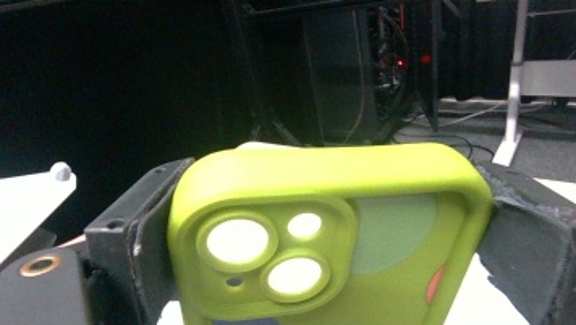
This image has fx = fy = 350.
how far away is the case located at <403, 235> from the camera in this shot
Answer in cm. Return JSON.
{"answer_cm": 8.1}
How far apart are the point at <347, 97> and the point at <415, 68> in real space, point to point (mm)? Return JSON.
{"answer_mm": 612}
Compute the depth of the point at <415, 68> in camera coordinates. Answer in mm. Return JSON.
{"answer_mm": 2018}
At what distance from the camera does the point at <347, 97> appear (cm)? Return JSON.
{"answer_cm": 168.0}
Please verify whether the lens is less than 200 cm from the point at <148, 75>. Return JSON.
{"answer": true}
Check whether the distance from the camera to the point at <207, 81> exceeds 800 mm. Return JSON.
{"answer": true}
